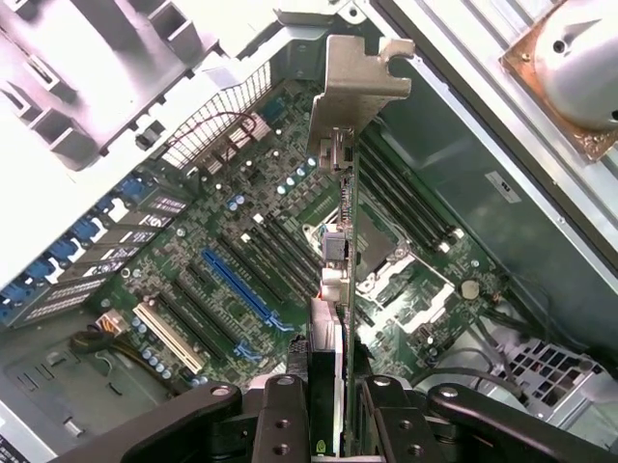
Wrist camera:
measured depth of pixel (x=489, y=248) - 38.5 cm
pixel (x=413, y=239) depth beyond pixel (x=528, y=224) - 10.7 cm
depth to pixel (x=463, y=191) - 33.6 cm
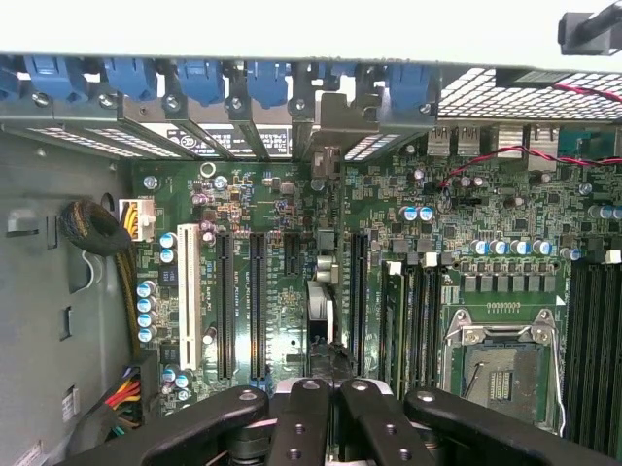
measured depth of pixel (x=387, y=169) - 23.4 cm
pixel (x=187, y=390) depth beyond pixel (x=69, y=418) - 6.0 cm
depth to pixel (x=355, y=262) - 23.5 cm
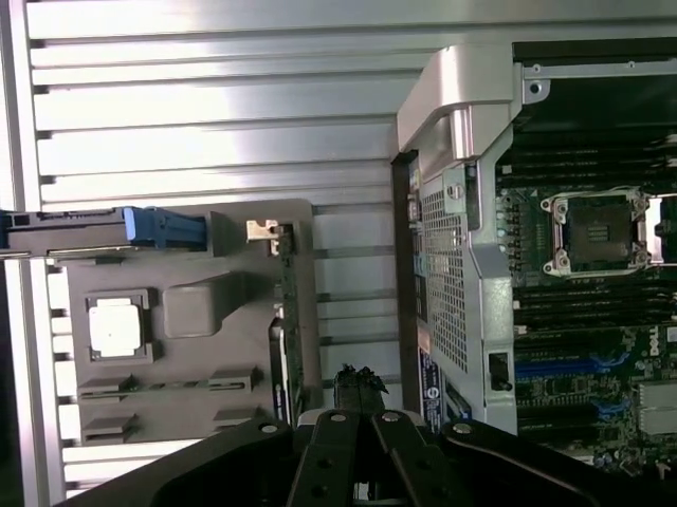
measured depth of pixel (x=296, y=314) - 34.0 cm
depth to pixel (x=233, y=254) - 36.9 cm
